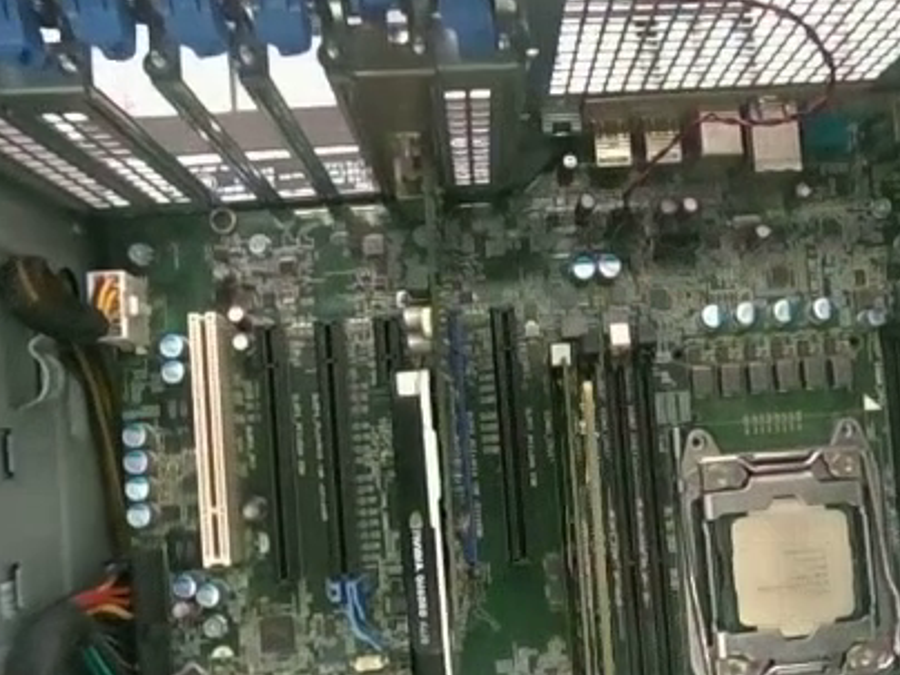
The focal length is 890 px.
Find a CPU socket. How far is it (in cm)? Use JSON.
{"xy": [791, 564], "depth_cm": 31.4}
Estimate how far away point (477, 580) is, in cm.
31.3
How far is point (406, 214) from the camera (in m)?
0.316
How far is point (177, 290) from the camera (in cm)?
31.0
